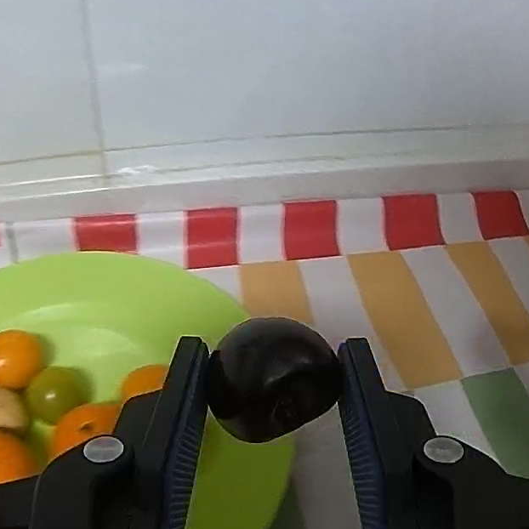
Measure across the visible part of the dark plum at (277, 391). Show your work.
Real span ~ 2.6 cm
Opposite edges: (240, 323), (298, 429)
Apparent span = sqrt((298 - 240)**2 + (429 - 323)**2) = 121 px
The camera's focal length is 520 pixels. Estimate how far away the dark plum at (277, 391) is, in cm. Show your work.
Depth = focal length * real span / apparent span = 520 * 2.6 / 121 = 11.2 cm
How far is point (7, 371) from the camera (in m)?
0.219
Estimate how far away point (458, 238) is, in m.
0.352
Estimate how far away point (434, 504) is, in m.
0.067
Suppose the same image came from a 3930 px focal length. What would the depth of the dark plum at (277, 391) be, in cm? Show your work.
Depth = focal length * real span / apparent span = 3930 * 2.6 / 121 = 84.4 cm
